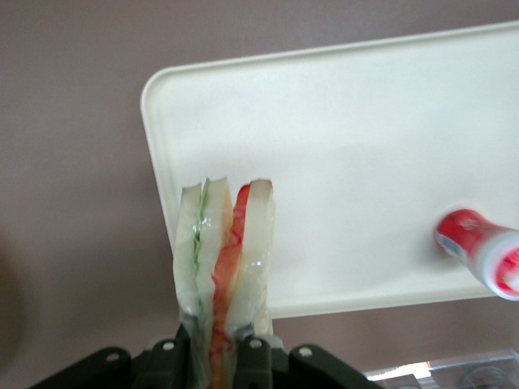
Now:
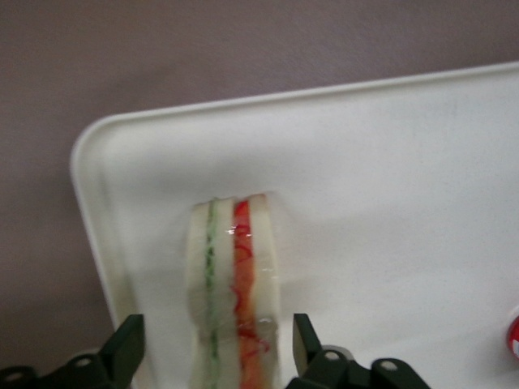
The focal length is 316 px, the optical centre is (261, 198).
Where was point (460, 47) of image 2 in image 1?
[397, 23]
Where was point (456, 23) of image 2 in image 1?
[393, 7]
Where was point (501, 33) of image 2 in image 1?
[424, 14]
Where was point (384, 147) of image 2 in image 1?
[346, 92]
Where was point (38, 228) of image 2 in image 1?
[112, 146]
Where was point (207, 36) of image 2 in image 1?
[227, 15]
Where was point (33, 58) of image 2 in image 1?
[115, 30]
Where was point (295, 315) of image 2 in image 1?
on the gripper
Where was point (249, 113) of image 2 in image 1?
[254, 67]
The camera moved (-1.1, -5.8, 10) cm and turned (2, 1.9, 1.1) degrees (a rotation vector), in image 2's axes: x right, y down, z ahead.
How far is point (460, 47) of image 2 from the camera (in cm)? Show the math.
Same point in image 1: (397, 23)
Lens distortion: small
Without the rotation = (397, 23) rotated by (-2, -1.9, -1.1) degrees = (379, 37)
Shift in x = 379 − 460 = -81 px
Pixels from centre = 379 − 261 = 118 px
Depth = (focal length × move right − pixels from centre × move ahead) ÷ shift = (316 × (-1.1) − 118 × 10) ÷ (-81) = (-347.6 − 1180) ÷ (-81) = -1527.6 ÷ (-81) = 18.9 cm
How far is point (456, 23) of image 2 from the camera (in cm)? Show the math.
Same point in image 1: (393, 7)
Lens distortion: small
Without the rotation = (393, 7) rotated by (-2, -1.9, -1.1) degrees = (375, 22)
Shift in x = 375 − 456 = -81 px
Pixels from centre = 375 − 261 = 114 px
Depth = (focal length × move right − pixels from centre × move ahead) ÷ shift = (316 × (-1.1) − 114 × 10) ÷ (-81) = (-347.6 − 1140) ÷ (-81) = -1487.6 ÷ (-81) = 18.4 cm
